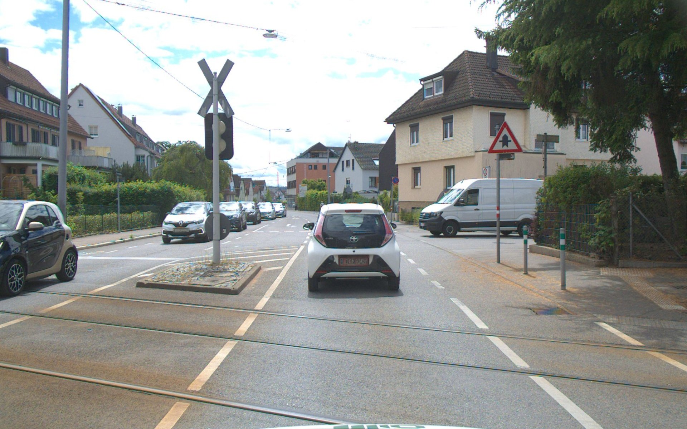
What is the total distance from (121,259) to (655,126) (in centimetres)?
1468

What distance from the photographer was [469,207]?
25684 millimetres

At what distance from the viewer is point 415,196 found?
39609 millimetres

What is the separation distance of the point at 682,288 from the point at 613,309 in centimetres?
213

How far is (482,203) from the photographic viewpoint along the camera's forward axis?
25.8 metres

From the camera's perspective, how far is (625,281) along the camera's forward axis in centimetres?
1022

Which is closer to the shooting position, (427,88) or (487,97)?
(487,97)

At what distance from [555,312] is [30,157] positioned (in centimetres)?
3804

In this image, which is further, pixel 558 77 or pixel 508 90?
pixel 508 90

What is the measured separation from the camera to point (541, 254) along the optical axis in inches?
606

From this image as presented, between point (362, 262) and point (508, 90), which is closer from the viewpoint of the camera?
point (362, 262)

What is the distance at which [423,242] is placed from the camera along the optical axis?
75.2 feet

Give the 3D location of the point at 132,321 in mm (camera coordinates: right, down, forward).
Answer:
(-2867, 1393, 7634)

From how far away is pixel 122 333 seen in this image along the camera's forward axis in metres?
7.00

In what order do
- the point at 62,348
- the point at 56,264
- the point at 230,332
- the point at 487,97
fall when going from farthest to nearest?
the point at 487,97
the point at 56,264
the point at 230,332
the point at 62,348

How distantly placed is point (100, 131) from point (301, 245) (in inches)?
1989

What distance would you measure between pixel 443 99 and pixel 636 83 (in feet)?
75.3

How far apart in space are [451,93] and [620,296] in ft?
92.8

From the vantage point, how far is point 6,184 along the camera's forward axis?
37.8 metres

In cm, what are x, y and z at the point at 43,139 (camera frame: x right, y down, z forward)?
(-2341, -521, 4417)

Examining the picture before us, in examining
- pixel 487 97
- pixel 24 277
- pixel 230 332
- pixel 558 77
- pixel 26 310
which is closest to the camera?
pixel 230 332

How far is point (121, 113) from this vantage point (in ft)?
253

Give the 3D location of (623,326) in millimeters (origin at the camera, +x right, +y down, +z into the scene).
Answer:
(3439, 1385, 7246)
